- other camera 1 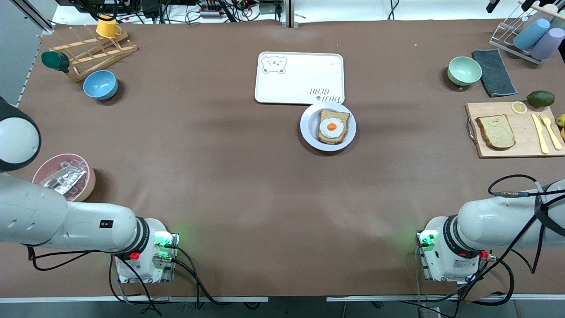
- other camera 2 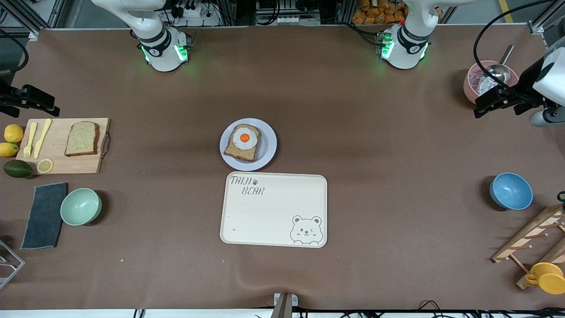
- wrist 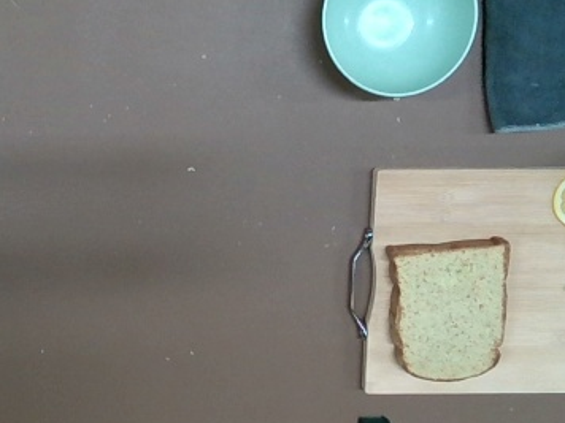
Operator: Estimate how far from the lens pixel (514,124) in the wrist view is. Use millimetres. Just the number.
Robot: 608
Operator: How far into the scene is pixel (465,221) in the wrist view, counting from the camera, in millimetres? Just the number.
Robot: 620
